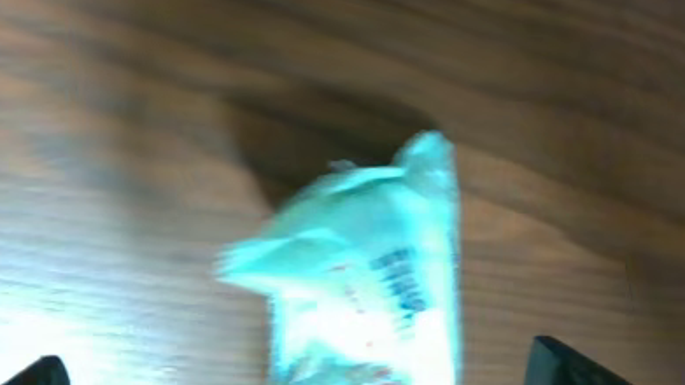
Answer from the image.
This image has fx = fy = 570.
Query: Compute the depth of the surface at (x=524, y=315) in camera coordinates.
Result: Close to 20.9 cm.
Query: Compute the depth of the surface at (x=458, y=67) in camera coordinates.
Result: Close to 18.9 cm.
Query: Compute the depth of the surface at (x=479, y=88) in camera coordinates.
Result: Close to 19.3 cm.
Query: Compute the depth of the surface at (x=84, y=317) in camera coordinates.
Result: Close to 15.9 cm.
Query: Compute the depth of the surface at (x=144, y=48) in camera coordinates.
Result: Close to 15.6 cm.
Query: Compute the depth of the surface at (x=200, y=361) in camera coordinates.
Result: Close to 17.2 cm.
